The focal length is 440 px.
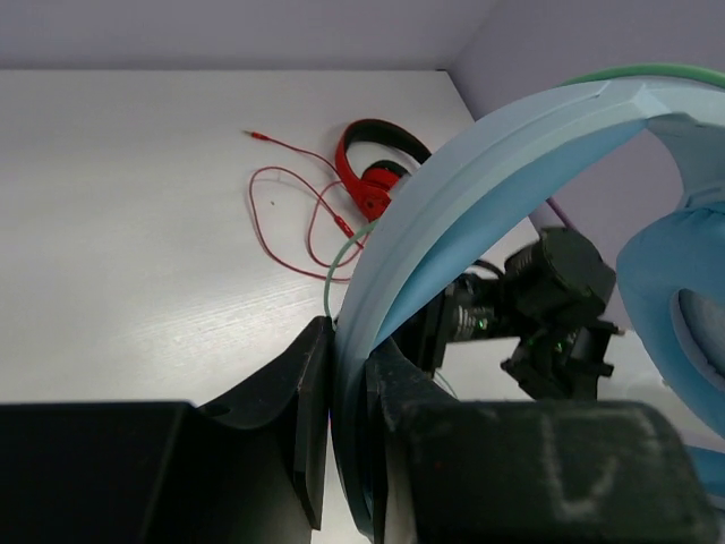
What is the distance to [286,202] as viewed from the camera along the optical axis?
60.5 centimetres

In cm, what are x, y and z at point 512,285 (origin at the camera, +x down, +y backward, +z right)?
(0.5, -35.0, 11.6)

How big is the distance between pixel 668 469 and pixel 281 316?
52.3cm

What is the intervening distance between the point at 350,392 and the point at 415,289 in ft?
0.103

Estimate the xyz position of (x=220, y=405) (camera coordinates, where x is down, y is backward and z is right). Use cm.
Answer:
(2.2, -7.7, -2.5)

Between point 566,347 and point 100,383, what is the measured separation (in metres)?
0.433

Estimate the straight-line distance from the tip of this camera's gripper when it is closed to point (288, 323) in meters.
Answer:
0.401

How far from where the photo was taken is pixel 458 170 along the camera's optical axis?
0.105 m

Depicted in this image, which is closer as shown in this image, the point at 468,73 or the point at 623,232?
the point at 623,232

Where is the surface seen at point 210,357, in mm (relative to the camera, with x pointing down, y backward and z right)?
(86, -483, -170)

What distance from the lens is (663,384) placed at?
33.4 centimetres

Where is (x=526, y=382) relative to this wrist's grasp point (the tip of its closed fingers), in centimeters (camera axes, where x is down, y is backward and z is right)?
(7.4, -23.3, 14.5)

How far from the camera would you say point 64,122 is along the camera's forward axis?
509mm

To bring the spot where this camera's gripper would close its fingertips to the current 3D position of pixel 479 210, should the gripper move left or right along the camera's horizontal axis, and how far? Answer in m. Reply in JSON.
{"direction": "right", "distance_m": 0.036}

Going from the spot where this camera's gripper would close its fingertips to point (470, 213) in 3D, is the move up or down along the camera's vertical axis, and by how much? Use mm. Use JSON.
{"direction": "up", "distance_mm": 34}

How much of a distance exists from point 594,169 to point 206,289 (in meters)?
0.631

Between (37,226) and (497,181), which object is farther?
(37,226)

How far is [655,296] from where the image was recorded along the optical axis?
6.59 inches

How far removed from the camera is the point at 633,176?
0.681 m

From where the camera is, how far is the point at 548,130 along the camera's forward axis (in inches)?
4.01

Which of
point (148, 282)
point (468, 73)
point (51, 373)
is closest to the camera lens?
point (51, 373)

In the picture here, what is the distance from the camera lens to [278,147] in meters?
0.634

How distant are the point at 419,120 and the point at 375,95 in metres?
0.092

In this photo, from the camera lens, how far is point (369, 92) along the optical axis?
770mm

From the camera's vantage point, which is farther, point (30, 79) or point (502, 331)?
point (30, 79)

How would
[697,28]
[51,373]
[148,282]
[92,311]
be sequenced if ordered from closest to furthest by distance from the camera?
[51,373] < [92,311] < [148,282] < [697,28]

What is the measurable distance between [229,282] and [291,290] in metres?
0.077
